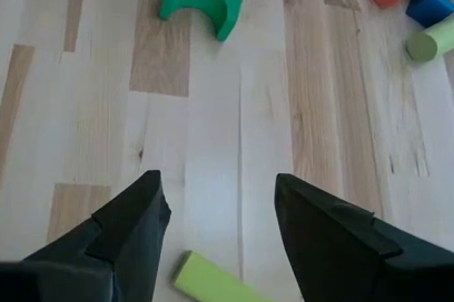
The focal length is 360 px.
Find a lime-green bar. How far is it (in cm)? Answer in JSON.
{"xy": [451, 33], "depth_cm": 33.4}
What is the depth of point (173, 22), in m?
0.30
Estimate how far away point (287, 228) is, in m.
0.09
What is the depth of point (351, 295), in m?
0.07
